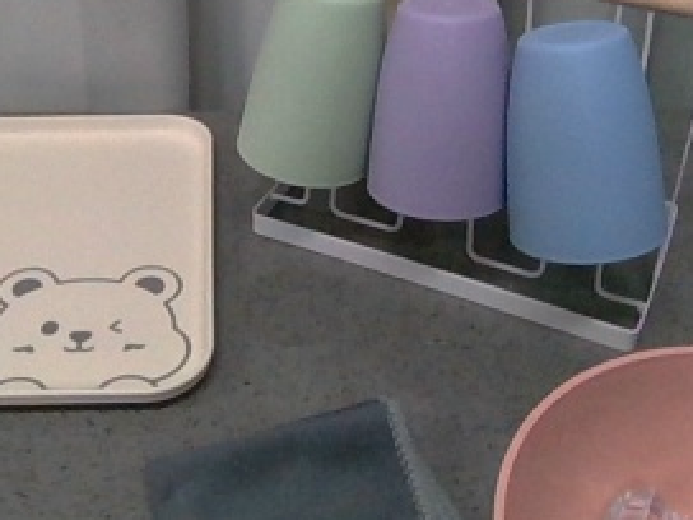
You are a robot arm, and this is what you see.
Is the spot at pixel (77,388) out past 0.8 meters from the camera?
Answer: No
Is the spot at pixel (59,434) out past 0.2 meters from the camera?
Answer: Yes
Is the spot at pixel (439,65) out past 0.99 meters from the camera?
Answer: No
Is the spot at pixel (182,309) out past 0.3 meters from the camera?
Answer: Yes
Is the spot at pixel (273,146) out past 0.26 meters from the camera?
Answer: Yes
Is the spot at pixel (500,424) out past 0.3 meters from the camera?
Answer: Yes
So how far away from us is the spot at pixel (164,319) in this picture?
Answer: Roughly 0.562 meters
